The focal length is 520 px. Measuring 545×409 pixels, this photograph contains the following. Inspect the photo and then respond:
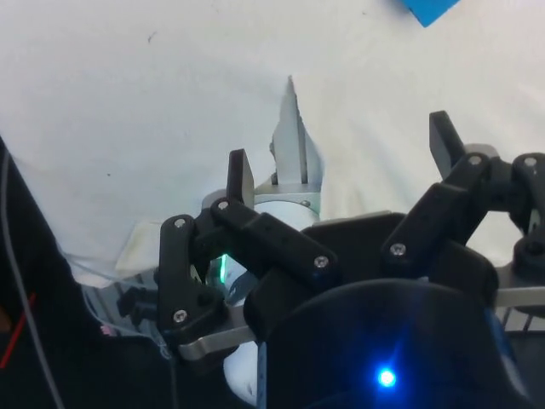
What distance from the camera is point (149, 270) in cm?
81.3

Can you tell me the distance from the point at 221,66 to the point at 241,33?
0.04 m

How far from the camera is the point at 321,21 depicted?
0.54m

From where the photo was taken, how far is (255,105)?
610 millimetres

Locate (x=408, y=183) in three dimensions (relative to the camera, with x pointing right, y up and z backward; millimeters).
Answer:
(175, 39, -676)

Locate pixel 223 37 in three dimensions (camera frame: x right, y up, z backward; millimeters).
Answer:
(-54, 188, -556)

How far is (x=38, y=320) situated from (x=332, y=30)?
826mm

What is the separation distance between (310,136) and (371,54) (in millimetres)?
113

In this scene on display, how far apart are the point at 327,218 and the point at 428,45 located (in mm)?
240

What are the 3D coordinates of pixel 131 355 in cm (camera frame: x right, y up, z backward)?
(-26.5, -26.3, -96.7)

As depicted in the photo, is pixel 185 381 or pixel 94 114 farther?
pixel 185 381

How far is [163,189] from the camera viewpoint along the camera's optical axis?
709mm

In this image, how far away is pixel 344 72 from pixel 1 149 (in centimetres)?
49.2

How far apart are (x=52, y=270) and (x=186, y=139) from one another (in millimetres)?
613

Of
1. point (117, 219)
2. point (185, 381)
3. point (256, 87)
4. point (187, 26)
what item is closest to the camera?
point (187, 26)

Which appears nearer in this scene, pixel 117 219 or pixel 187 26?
pixel 187 26

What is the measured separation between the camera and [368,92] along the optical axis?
59.2 cm

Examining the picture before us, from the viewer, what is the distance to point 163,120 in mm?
632

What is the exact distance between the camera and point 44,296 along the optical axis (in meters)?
1.07

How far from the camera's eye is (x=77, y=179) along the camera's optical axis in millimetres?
705

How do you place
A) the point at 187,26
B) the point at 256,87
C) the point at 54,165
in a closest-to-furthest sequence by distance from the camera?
the point at 187,26, the point at 256,87, the point at 54,165

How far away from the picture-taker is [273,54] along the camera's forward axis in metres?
0.57

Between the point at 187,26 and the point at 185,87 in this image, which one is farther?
the point at 185,87
